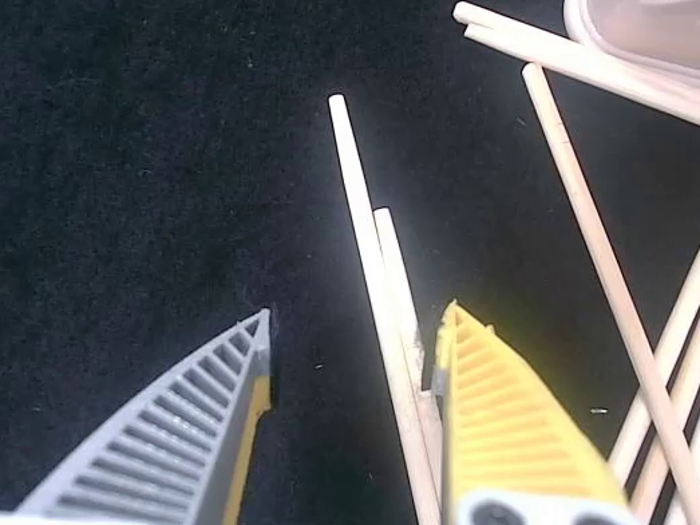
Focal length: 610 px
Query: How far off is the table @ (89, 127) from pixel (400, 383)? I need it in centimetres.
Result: I'd say 11.3 centimetres.
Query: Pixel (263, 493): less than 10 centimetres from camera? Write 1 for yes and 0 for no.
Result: 0
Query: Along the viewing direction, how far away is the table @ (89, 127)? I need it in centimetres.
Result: 17.3 centimetres or so.
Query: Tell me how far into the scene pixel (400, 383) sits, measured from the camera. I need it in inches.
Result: Roughly 6.3 inches.
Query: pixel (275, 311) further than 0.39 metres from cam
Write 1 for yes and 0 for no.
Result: 0
